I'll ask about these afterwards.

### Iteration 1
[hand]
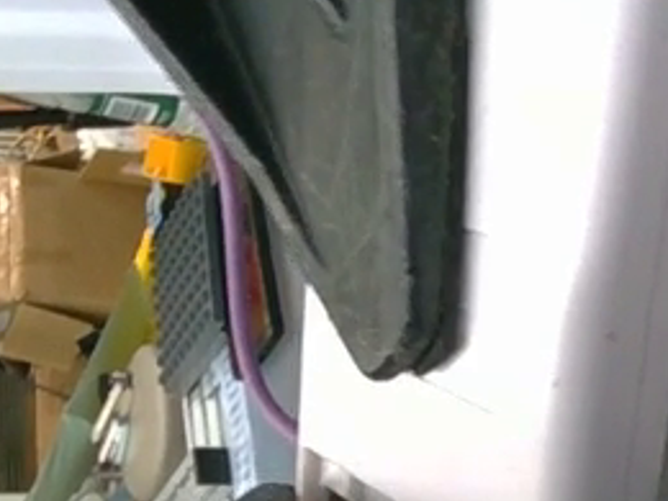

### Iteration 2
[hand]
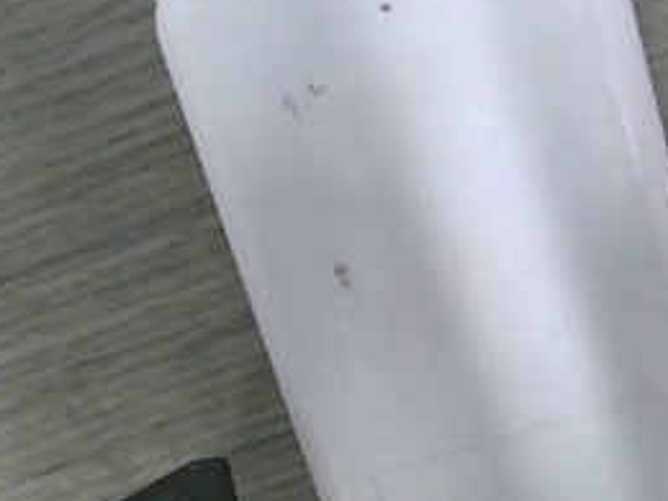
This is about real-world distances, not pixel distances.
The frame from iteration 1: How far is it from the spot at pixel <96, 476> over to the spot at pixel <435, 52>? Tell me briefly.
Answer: Approximately 9.9 feet.
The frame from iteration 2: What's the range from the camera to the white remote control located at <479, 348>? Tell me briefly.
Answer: Somewhere near 0.4 feet.
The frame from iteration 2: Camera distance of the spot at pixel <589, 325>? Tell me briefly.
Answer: It's about 0.4 feet away.
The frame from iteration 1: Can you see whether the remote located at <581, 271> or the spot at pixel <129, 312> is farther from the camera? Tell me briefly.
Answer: The spot at pixel <129, 312> lies farther out.
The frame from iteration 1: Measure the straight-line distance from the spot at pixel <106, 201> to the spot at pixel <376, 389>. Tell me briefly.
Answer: It comes to 10.1 feet.
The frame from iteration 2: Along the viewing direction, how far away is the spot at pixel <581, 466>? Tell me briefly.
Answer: About 0.4 feet.
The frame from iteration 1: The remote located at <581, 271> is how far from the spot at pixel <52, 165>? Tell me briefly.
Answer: I get 10.4 feet.
